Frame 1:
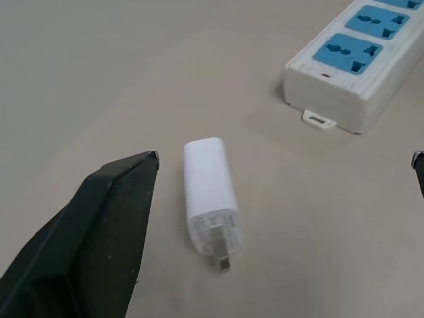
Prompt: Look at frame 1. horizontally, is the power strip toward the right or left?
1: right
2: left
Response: 1: right

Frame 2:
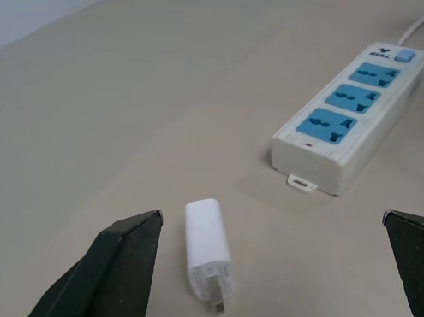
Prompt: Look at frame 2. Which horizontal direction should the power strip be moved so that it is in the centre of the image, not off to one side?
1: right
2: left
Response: 2: left

